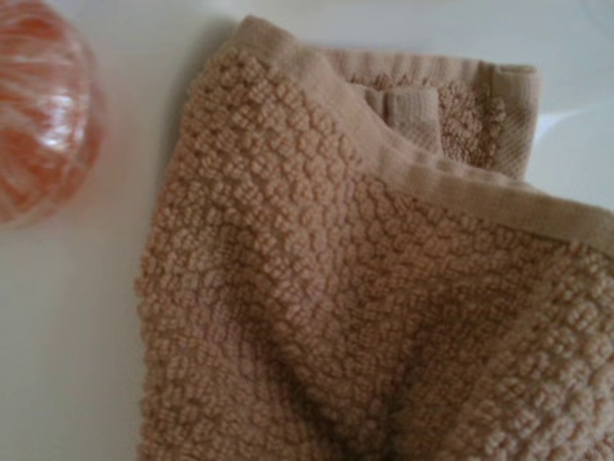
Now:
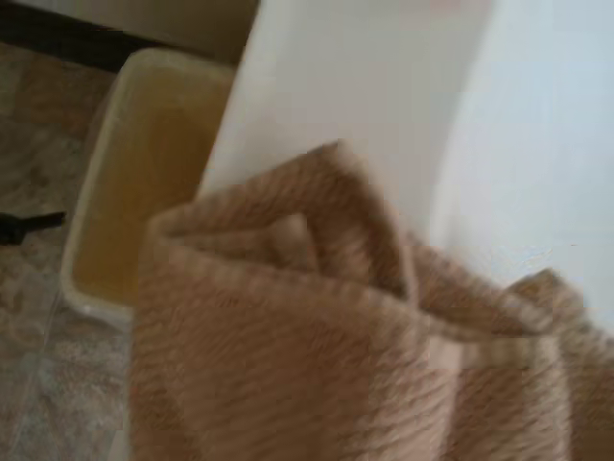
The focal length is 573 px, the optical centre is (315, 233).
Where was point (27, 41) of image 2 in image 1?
out of view
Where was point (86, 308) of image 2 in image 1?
out of view
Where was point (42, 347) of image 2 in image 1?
out of view
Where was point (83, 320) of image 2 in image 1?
out of view
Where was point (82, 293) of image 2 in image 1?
out of view
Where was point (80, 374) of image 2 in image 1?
out of view
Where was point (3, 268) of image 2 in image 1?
out of view
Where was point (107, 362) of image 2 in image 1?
out of view
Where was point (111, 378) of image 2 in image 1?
out of view
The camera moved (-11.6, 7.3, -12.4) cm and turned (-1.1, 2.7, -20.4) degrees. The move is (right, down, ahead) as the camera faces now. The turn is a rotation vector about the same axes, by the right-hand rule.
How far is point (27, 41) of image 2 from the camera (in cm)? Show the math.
Same point in image 1: out of view, so can't triangulate
Estimated depth ≈ 113.0 cm
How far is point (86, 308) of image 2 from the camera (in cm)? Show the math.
Same point in image 1: out of view, so can't triangulate
Estimated depth ≈ 72.0 cm
